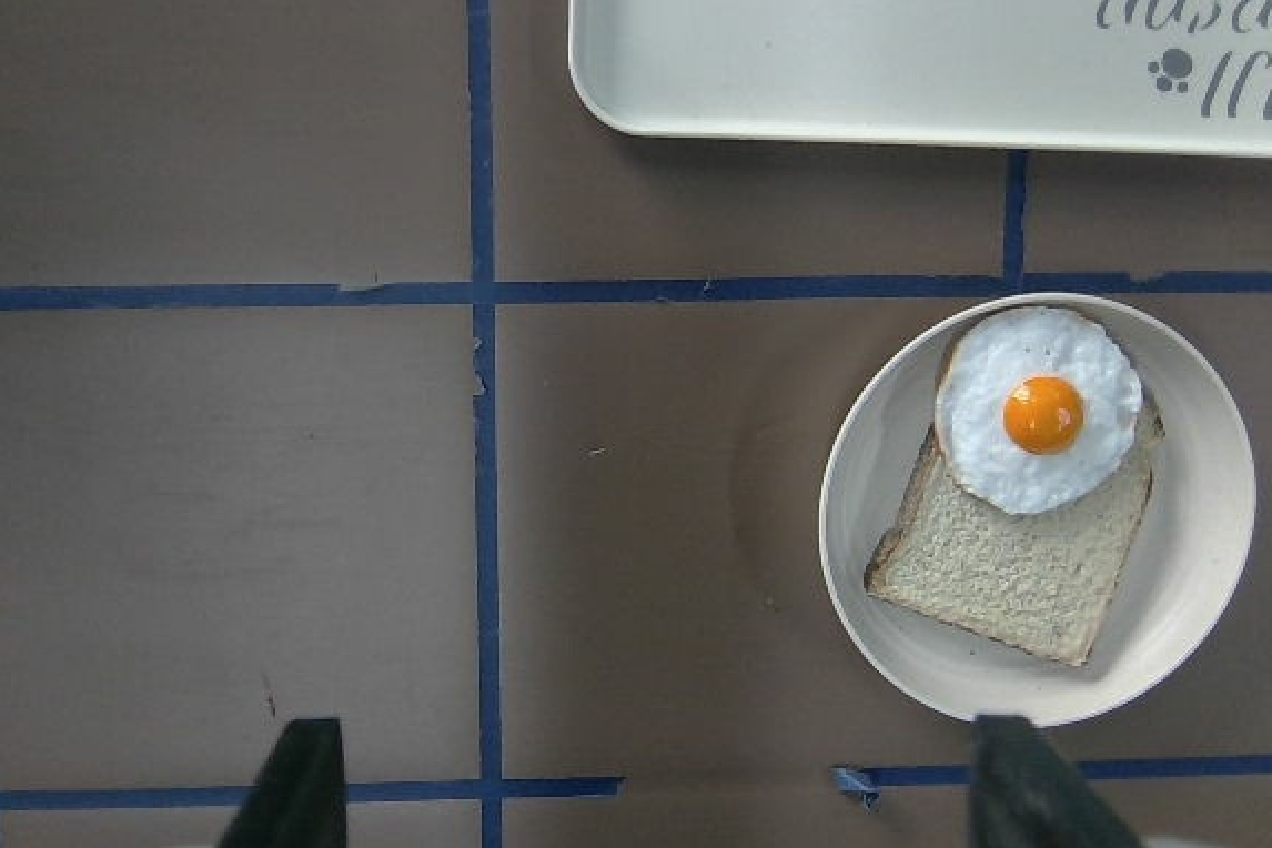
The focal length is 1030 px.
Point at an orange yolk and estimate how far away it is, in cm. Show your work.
Position in the image: (1042, 409)
Edges: (1004, 416), (1082, 416)
Span in the image = 1082 - 1004 = 78 px
True span ≈ 3.2 cm
Distance = focal length × true span / span in the image = 1030 × 3.2 / 78 = 42.3 cm
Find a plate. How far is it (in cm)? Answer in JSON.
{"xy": [1186, 560], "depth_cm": 47.3}
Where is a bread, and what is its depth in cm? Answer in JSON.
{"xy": [1017, 580], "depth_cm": 46.7}
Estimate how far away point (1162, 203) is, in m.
0.465
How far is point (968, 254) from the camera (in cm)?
46.6
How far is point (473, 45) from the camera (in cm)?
44.6
